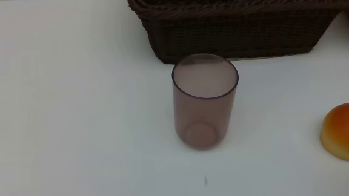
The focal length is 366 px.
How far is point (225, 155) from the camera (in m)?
0.43
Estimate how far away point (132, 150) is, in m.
0.43
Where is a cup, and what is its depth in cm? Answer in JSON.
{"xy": [204, 100], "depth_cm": 35.2}
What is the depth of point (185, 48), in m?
0.50
